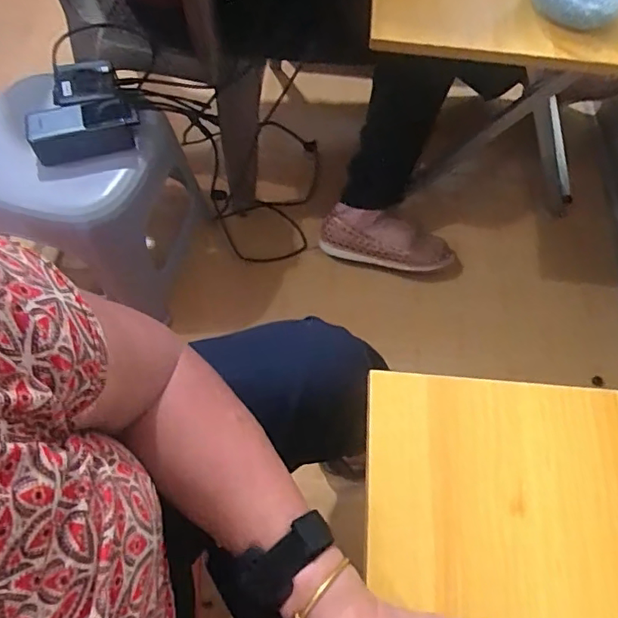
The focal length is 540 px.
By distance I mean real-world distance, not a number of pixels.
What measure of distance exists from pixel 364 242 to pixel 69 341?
75.9cm

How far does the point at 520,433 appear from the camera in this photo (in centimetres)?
40.6

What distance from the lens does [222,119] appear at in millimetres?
798

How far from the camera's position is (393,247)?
0.96 m

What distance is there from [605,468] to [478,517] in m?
0.11

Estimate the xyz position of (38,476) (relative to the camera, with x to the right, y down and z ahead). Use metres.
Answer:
(-0.106, 0.066, 0.213)

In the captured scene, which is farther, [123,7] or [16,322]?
[123,7]

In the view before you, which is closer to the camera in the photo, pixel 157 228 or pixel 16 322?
pixel 16 322

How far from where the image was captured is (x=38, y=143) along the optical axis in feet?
2.19

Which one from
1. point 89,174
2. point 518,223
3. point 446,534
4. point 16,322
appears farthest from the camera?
point 518,223

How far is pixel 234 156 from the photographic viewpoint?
0.85 metres

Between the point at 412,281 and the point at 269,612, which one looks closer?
the point at 269,612

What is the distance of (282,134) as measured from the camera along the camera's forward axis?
3.727ft

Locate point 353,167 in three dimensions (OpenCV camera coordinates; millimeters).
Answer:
(83, -265, 1014)

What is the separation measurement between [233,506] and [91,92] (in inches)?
22.92

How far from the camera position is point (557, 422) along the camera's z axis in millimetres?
411

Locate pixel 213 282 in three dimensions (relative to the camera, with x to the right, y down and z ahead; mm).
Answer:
(-178, -50, 1009)

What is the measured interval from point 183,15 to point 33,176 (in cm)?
28.0

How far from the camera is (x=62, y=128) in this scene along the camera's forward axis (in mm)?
667

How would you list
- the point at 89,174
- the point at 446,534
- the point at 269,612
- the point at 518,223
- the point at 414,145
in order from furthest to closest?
the point at 518,223, the point at 414,145, the point at 89,174, the point at 446,534, the point at 269,612

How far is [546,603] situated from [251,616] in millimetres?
194

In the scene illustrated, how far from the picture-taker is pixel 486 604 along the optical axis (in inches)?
13.94

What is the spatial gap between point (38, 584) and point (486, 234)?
3.429 feet
